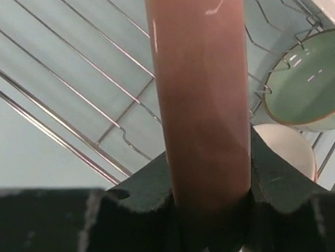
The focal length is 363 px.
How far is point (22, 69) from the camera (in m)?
0.353
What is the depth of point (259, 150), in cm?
10.3
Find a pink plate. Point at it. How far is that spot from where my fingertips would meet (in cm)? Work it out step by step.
Where the fingertips would meet: pixel (217, 120), depth ≈ 14.9 cm
Pink plate: pixel (192, 42), depth ≈ 6.8 cm
Ahead = object depth − fingertip depth = 6.8 − 14.9 = -8.1 cm
Right of the fingertips ≈ -0.4 cm
Down from the fingertips ≈ -2.4 cm
Straight-line distance = √(ahead² + right² + down²) = √((-8.1)² + (-0.4)² + (-2.4)²) = 8.5 cm
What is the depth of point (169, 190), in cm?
7.9
